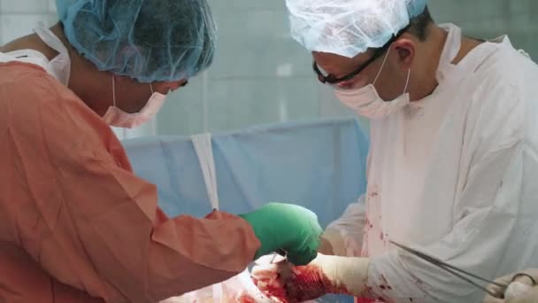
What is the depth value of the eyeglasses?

It's 162 cm away.

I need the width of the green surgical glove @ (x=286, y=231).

Somewhere near 9 cm.

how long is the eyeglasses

That's around 16 cm.

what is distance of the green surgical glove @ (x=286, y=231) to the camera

Roughly 151 cm.

